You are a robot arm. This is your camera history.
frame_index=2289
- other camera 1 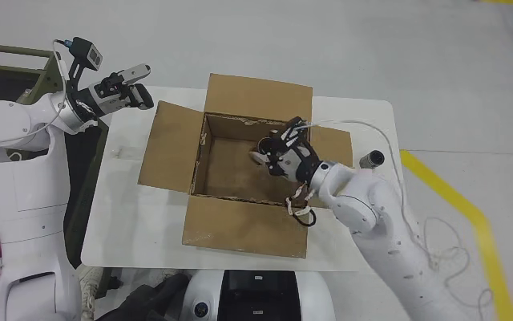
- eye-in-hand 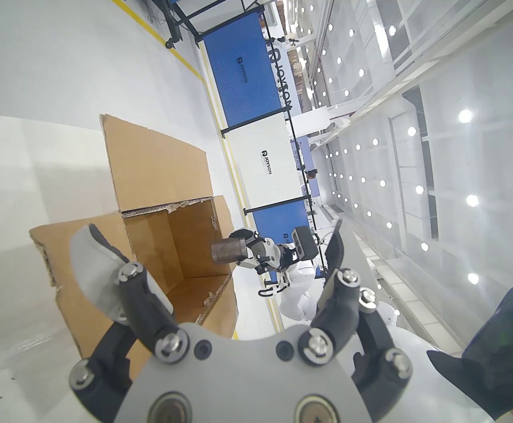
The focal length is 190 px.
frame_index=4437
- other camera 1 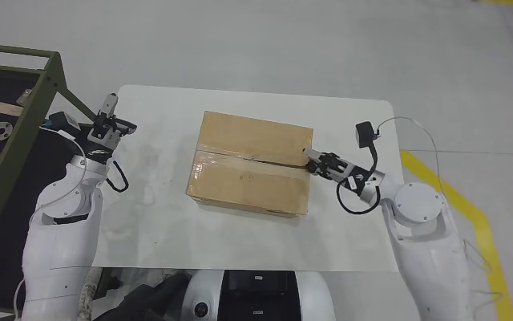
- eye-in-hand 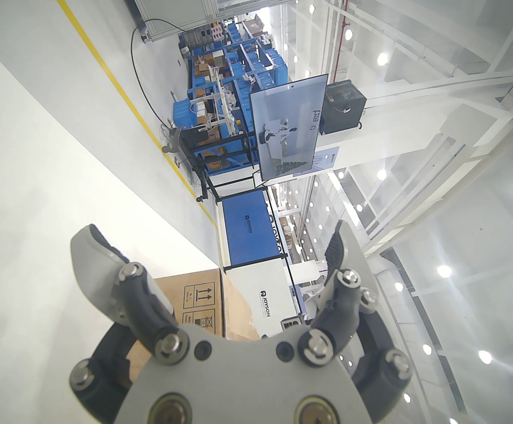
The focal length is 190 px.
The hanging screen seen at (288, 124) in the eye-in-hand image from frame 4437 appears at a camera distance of 233.7 centimeters.
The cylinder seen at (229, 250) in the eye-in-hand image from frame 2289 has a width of 5.0 centimeters.
